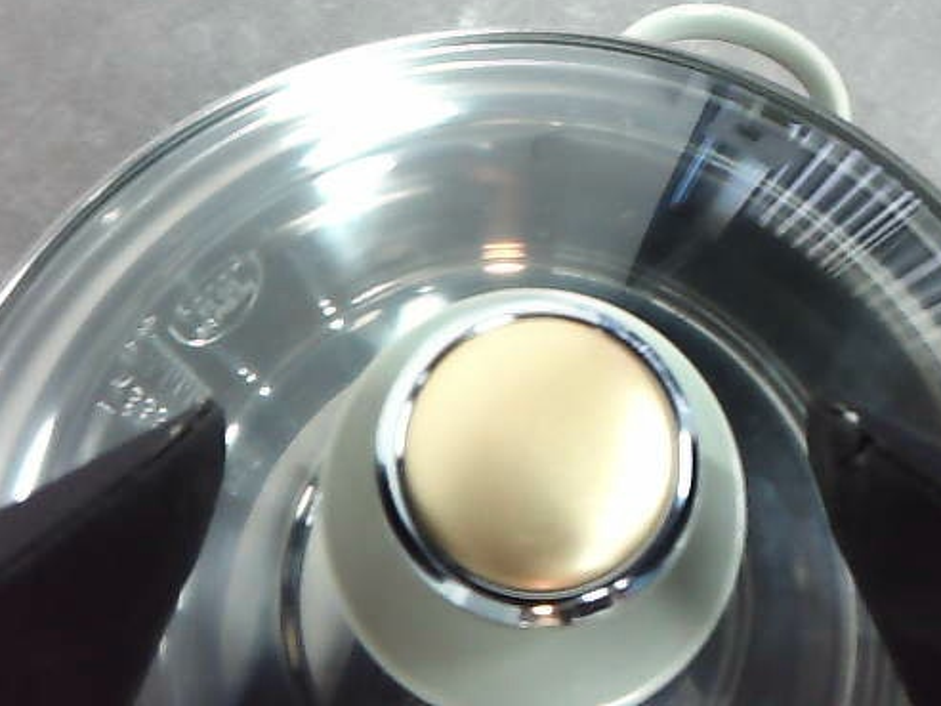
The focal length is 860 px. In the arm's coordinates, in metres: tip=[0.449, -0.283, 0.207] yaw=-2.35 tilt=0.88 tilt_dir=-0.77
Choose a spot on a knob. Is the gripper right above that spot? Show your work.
Knob: pixel (541, 466)
Going straight down, the gripper lands at: (517, 424)
Error right in the picture ≈ 0.003 m
Error up in the picture ≈ -0.009 m
Picture right, in the arm's axes = (cos(yaw), sin(yaw)) = (cos(-2.35), sin(-2.35)) = (-0.703, -0.711)
Picture up, in the arm's axes = (-sin(yaw), cos(yaw)) = (0.711, -0.703)
Move = error right × picture right + error up × picture up = 0.003 × (-0.703, -0.711) + (-0.009) × (0.711, -0.703) = (-0.009, 0.004) m
New position = tip + move = (0.449, -0.283) + (-0.009, 0.004) = (0.440, -0.279) m
Distance to move = √((-0.009)² + 0.004²) = 0.010 m
Lined up (within 0.02 m)? 0.010 < 0.02, so yes
